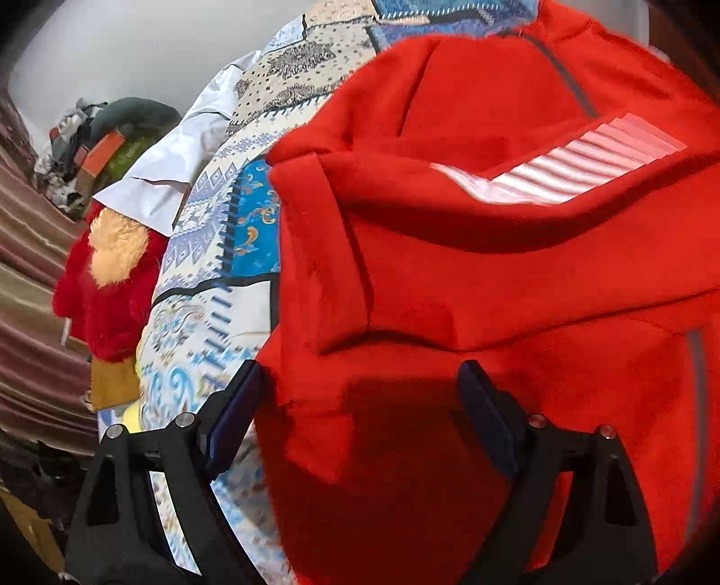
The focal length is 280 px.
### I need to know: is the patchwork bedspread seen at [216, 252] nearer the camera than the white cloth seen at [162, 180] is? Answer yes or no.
Yes

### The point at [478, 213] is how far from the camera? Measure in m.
It's 0.118m away.

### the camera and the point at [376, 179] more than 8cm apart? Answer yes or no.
Yes

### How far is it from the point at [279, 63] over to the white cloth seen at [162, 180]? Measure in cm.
Best guess: 24.5cm.

